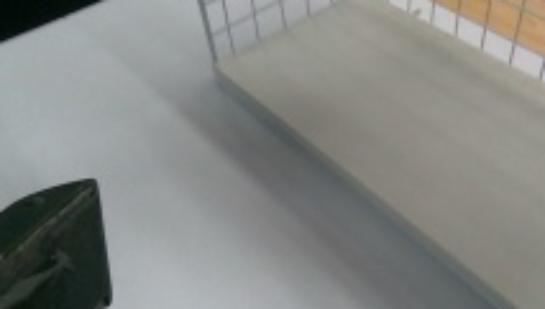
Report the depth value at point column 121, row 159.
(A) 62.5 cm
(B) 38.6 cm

B

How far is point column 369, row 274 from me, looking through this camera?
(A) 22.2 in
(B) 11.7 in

B

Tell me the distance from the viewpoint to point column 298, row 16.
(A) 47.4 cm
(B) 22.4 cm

A

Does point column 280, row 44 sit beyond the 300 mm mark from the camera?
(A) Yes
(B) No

A

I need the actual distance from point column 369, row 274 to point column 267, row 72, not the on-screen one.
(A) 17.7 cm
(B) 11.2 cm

A

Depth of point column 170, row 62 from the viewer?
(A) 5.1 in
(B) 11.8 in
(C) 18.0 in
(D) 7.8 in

C

